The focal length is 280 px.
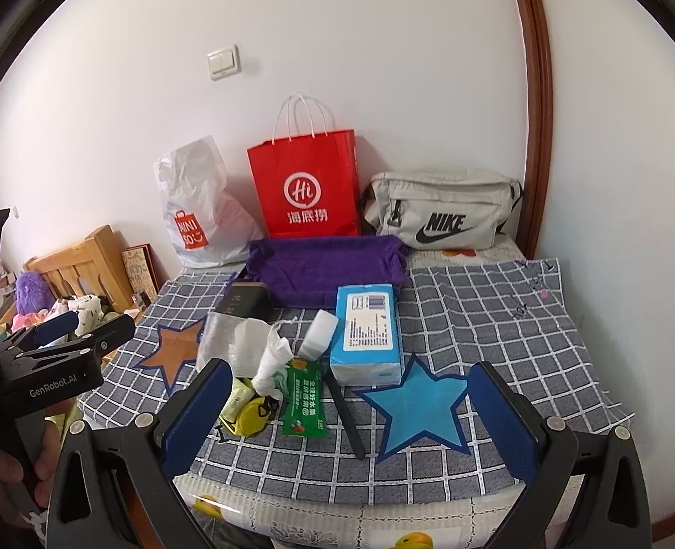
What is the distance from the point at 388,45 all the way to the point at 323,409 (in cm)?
75.6

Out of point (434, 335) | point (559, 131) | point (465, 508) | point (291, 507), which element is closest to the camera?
point (465, 508)

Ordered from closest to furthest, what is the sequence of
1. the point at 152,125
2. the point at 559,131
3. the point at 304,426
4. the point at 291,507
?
the point at 291,507 < the point at 304,426 < the point at 559,131 < the point at 152,125

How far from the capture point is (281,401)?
35.6 cm

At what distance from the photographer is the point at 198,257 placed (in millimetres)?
658

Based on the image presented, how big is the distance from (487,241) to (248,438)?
63.3cm

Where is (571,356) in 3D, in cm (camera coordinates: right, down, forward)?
(36.9, 12.9, 31.2)

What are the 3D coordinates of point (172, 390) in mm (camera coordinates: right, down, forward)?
(-277, 190, 377)

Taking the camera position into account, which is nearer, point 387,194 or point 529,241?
point 387,194

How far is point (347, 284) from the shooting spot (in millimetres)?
553

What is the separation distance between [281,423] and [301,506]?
0.386 feet

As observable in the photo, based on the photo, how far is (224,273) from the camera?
652 mm

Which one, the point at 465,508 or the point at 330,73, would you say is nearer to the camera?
the point at 465,508

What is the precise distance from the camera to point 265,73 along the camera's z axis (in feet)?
1.81

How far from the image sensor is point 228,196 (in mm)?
622

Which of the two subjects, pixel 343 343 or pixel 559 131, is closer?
pixel 343 343

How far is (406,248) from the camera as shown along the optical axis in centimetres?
61.8

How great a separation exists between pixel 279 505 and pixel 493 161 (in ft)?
2.77

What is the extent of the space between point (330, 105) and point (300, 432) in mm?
676

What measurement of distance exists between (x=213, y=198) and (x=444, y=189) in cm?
51.4

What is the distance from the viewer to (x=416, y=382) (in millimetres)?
354

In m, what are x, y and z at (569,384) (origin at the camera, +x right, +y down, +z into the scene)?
(0.338, 0.160, 0.278)

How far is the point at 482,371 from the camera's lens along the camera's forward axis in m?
0.10
